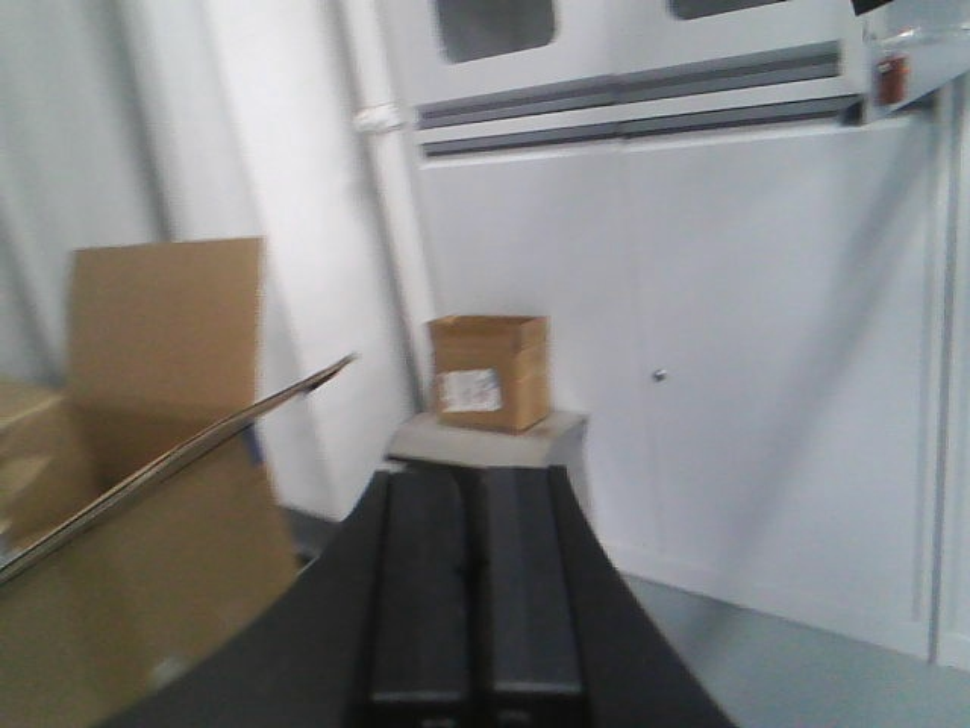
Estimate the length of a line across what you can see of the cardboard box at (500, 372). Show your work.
True size ≈ 21.9 cm
Opposite edges: (436, 375), (548, 371)
Apparent size = sqrt((548 - 436)^2 + (375 - 371)^2) = 112 px
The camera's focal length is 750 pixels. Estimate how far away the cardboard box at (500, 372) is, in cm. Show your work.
Depth = focal length * true size / apparent size = 750 * 21.9 / 112 = 146.7 cm
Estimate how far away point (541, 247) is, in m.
1.366
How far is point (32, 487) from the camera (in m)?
1.056
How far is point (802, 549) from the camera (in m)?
1.286
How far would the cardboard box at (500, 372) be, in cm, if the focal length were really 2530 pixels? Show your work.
Depth = focal length * true size / apparent size = 2530 * 21.9 / 112 = 494.7 cm
